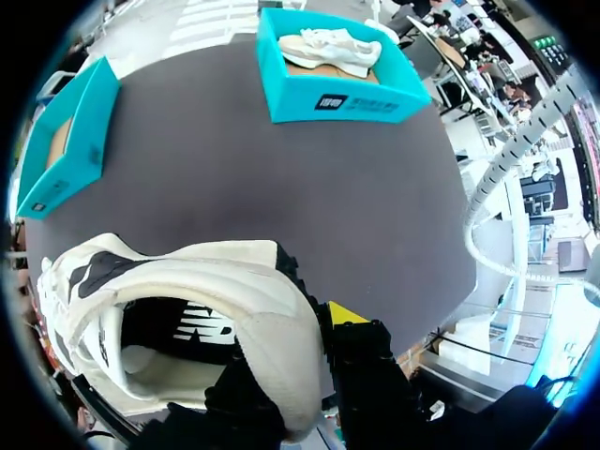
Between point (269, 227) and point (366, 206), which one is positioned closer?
point (269, 227)

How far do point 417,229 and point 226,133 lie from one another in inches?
19.77

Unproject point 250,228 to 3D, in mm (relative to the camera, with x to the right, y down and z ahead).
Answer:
(-111, -4, 336)

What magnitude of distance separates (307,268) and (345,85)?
0.343 meters

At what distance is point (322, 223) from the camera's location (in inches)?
14.98

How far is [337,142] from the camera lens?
0.403m

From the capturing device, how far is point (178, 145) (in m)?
0.291

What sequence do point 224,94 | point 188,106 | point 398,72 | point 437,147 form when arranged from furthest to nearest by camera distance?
point 437,147, point 398,72, point 224,94, point 188,106

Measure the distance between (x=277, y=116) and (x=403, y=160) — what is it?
342 millimetres

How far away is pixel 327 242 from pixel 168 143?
0.382m

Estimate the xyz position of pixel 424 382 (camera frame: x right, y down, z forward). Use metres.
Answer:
(1.063, 1.456, 1.251)

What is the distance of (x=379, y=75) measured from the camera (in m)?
0.449

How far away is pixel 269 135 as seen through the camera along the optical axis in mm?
353

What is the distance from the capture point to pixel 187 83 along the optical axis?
28.9 centimetres

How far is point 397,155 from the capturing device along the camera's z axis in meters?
0.461

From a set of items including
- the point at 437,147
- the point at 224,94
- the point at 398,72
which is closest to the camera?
the point at 224,94

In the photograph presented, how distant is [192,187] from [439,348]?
212.9cm

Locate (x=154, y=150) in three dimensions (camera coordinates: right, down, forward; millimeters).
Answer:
(-316, -159, 272)

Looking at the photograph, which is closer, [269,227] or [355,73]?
[269,227]

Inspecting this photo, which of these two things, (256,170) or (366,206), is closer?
(256,170)

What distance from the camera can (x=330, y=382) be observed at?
14.45 inches

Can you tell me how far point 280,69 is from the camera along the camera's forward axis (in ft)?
0.754

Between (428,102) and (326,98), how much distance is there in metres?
0.275
